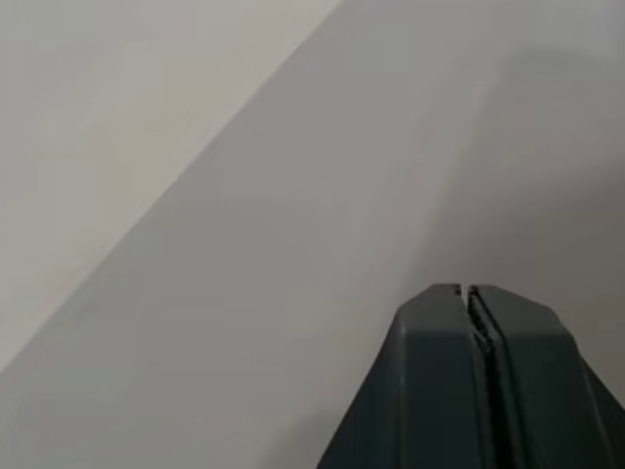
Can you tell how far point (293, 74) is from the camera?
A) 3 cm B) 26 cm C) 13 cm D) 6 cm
B) 26 cm
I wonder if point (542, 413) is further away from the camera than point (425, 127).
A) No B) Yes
A) No
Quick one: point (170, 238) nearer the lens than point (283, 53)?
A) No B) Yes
B) Yes
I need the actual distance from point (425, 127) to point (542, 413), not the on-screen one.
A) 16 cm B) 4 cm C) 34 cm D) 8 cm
A) 16 cm
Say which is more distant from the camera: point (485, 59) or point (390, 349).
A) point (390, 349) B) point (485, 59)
B) point (485, 59)
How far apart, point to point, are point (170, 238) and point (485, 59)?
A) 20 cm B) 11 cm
B) 11 cm
